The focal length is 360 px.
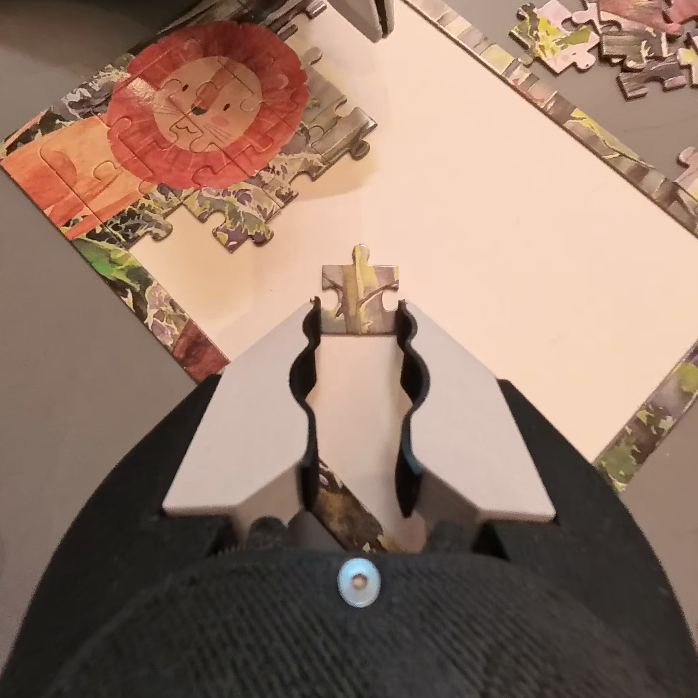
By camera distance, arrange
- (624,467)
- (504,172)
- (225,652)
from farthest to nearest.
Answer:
(504,172), (624,467), (225,652)

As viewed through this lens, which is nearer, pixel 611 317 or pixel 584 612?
pixel 584 612

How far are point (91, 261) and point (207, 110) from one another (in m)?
0.092

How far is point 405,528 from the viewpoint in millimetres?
143

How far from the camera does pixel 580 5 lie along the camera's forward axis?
0.582ft

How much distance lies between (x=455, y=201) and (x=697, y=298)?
4.53 inches

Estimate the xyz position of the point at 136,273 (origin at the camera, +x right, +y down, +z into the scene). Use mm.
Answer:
(-95, -35, 163)

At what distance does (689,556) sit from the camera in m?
0.138

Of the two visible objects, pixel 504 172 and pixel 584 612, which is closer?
pixel 584 612

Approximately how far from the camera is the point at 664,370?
148 millimetres

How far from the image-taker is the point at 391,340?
0.507 ft

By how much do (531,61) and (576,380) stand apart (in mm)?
160

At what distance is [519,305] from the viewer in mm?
155

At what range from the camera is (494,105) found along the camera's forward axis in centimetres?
17.0

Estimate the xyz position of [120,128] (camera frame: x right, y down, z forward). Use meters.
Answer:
(-0.111, -0.109, 0.175)

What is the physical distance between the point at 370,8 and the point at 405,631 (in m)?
0.176

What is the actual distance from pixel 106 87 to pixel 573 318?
25.0 centimetres

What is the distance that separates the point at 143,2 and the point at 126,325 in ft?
0.570

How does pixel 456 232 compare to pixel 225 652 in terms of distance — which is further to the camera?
pixel 456 232

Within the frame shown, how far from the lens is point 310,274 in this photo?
6.36 inches

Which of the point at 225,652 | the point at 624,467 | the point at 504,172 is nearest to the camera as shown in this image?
the point at 225,652

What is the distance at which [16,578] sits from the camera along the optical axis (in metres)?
0.146

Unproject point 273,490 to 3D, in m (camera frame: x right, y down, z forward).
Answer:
(-0.014, 0.026, 0.068)
